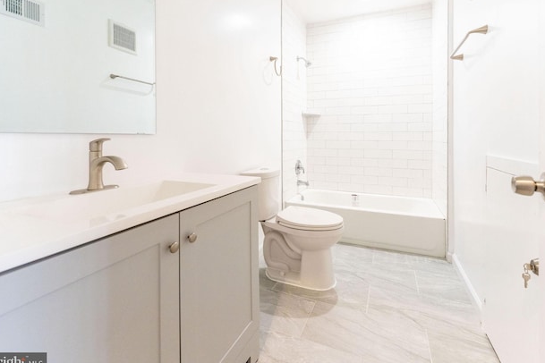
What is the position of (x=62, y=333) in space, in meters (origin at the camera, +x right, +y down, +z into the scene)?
(-0.41, 0.30, 0.55)

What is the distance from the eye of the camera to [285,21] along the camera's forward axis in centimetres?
302

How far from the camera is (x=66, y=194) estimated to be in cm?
99

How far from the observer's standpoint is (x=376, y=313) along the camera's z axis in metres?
1.71

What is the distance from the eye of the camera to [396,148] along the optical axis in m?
3.40

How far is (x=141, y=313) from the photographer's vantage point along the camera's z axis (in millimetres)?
722

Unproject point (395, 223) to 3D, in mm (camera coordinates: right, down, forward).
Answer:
(1150, 388, 2663)

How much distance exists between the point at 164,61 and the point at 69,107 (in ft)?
1.83

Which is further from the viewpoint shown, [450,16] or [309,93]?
[309,93]

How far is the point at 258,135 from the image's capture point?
8.04 feet

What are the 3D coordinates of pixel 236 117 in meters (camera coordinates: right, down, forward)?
(-0.26, -0.47, 2.10)

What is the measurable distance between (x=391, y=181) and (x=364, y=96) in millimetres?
1098

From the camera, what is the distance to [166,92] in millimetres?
1449

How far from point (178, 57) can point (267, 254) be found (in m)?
1.45

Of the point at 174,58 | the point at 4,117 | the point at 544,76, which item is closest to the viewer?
the point at 544,76

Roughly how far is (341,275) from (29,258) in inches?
80.6

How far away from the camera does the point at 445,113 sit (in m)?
2.47

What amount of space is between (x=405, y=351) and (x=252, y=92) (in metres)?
1.99

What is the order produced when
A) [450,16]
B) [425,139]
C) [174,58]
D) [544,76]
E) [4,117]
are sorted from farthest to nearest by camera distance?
[425,139] > [450,16] > [174,58] > [4,117] > [544,76]

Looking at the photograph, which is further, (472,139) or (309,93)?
(309,93)

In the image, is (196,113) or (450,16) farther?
(450,16)

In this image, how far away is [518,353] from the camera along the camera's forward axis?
1097 millimetres

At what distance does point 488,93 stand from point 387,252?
1.63m
